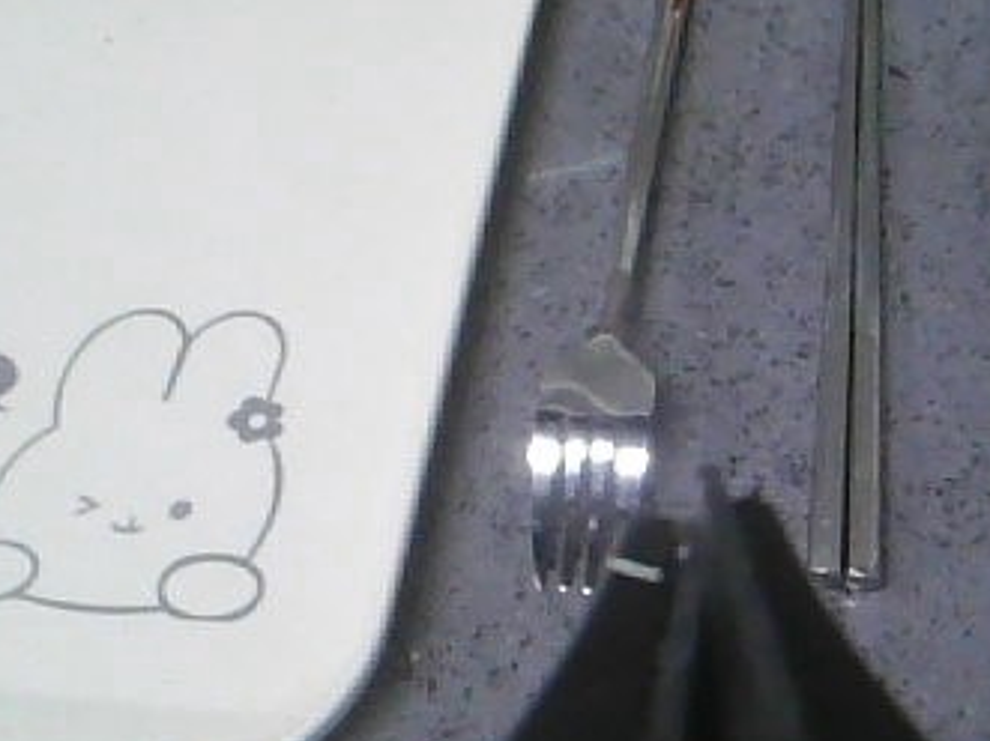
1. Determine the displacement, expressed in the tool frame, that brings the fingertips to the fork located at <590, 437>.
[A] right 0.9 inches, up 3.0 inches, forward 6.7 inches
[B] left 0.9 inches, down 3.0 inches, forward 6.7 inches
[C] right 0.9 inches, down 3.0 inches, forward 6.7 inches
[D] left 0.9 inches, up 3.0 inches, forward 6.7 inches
B
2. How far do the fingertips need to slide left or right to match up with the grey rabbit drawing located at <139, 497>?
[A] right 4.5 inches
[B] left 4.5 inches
B
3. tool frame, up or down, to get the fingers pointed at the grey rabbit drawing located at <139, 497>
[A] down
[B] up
A
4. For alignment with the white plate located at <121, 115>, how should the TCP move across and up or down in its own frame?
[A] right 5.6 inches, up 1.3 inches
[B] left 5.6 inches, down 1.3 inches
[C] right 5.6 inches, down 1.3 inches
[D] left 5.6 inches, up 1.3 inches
B
